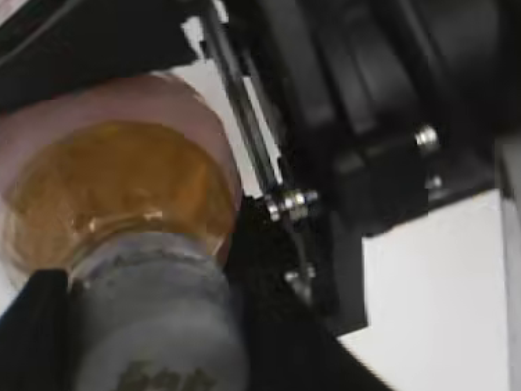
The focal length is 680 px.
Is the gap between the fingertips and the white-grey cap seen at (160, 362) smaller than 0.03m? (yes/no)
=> Yes.
